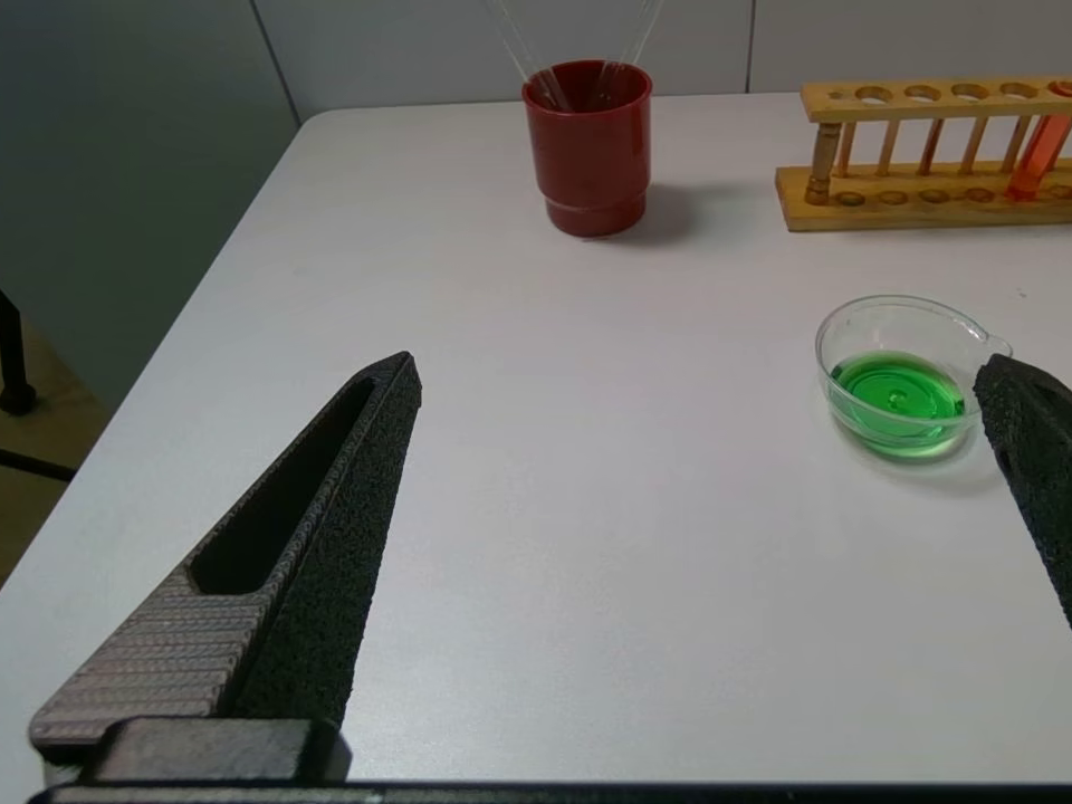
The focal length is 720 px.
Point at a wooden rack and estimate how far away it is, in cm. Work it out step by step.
Pixel: (887, 193)
Edges: (1067, 78), (1071, 221)
Apparent size = √((1071 - 1067)² + (221 - 78)²) = 143 px
Actual size ≈ 9.2 cm
Depth = focal length × actual size / apparent size = 720 × 9.2 / 143 = 46.3 cm
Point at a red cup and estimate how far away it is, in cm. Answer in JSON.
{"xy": [589, 143], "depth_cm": 43.7}
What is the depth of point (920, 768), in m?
0.26
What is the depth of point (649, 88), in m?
0.44
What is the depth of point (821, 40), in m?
0.61
